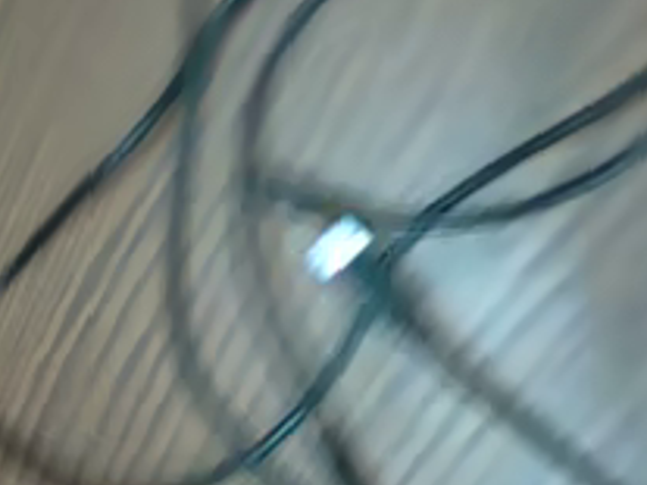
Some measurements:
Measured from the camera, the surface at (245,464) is 370 mm away.
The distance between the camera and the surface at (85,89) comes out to 378 mm.
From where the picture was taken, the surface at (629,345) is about 325 mm away.
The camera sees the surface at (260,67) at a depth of 356 mm.
